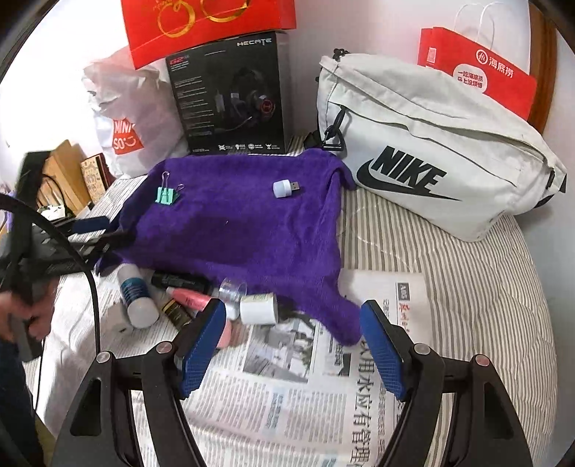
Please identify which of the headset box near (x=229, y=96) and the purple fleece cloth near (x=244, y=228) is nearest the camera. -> purple fleece cloth
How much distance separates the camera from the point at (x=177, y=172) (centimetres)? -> 37.7
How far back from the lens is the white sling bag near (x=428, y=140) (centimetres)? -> 21.6
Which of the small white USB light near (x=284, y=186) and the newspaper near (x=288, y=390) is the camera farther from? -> small white USB light
